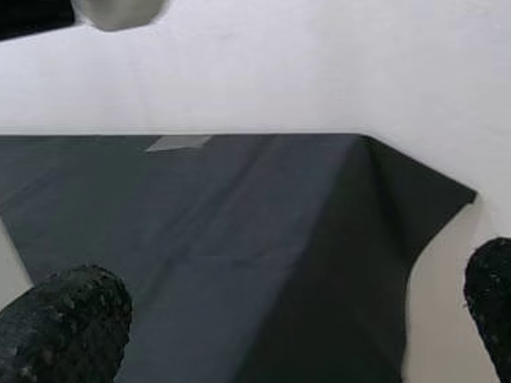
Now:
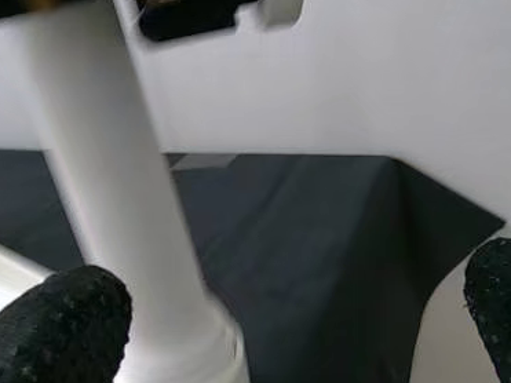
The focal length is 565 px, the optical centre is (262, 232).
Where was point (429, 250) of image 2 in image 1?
[402, 224]
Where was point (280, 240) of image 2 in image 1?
[250, 214]
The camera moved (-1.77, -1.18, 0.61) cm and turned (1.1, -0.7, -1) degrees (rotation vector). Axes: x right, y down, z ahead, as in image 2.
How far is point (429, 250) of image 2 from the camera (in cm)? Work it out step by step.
Match in image 1: (402, 224)
Lens distortion: small
With the camera's turn undone = (402, 224) rotated by (-1.1, 0.7, 1) degrees = (409, 237)
Parallax in x = 409 - 429 = -20 px
Pixels from centre = 409 - 262 = 147 px
Depth = (focal length * move right - pixels from centre * move ahead) / parallax = (565 * (-1.77) - 147 * 0.61) / (-20) = (-1000.05 - 89.67) / (-20) = -1089.72 / (-20) = 54.5 cm
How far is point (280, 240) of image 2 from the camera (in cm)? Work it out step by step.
Match in image 1: (250, 214)
Lens distortion: small
With the camera's turn undone = (250, 214) rotated by (-1.1, 0.7, 1) degrees = (257, 225)
Parallax in x = 257 - 280 = -23 px
Pixels from centre = 257 - 262 = -5 px
Depth = (focal length * move right - pixels from centre * move ahead) / parallax = (565 * (-1.77) - (-5) * 0.61) / (-23) = (-1000.05 - (-3.05)) / (-23) = -997 / (-23) = 43.3 cm
